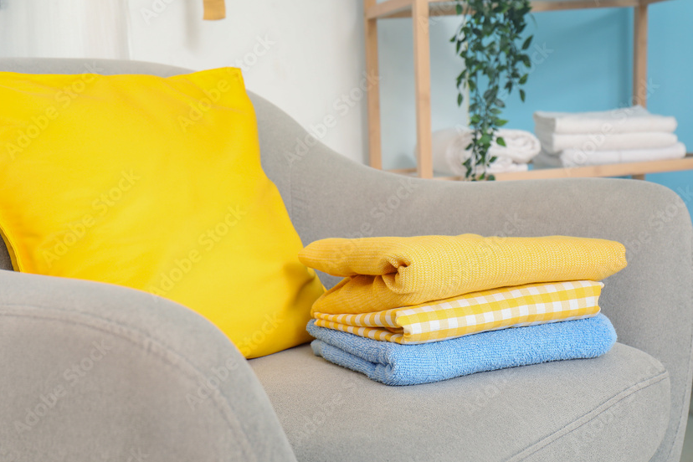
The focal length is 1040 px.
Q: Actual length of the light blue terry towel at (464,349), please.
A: 33 cm
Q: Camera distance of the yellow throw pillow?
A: 122 cm
